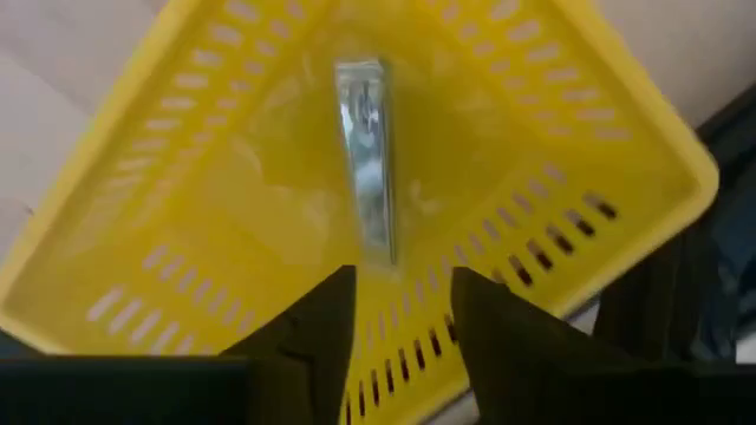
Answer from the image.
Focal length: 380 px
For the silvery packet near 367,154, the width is 1.4 centimetres.
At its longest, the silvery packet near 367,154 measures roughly 6.8 centimetres.
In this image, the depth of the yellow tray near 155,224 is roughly 14.1 centimetres.
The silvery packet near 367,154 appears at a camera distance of 12.0 centimetres.
